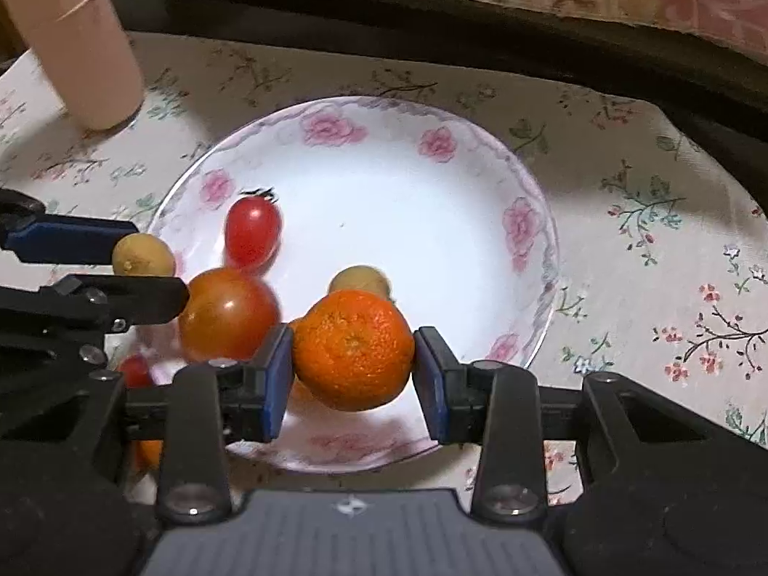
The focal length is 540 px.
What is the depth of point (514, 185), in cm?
23.4
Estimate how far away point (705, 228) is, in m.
0.233
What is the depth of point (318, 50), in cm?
31.6
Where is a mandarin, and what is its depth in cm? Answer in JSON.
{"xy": [352, 348], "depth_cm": 13.0}
